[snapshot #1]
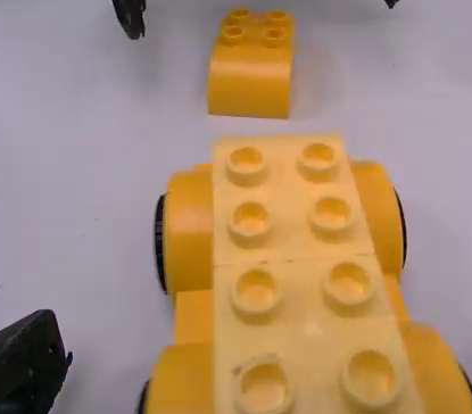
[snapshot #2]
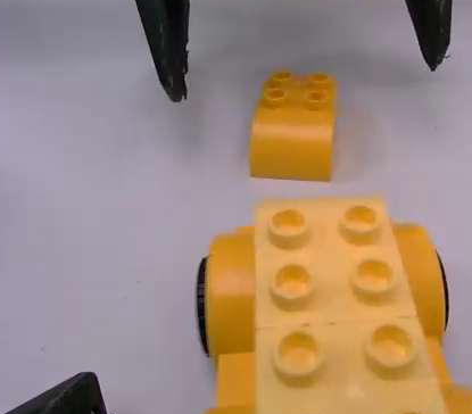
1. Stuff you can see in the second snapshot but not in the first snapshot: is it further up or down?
up
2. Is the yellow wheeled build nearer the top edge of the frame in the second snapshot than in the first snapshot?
no
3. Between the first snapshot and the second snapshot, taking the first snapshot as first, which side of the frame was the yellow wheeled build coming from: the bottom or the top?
the top
